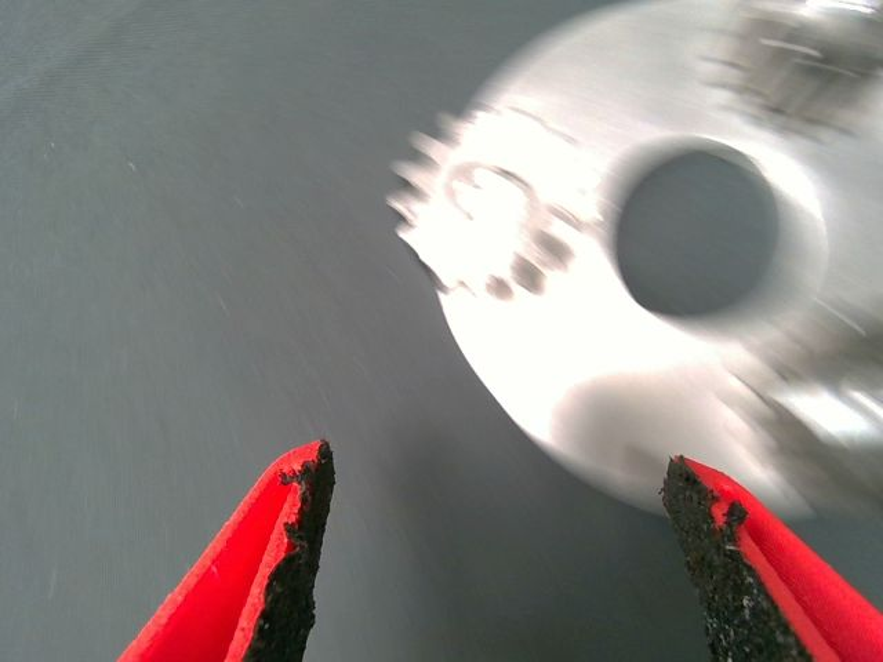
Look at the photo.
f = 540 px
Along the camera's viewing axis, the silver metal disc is 0.138 meters out.
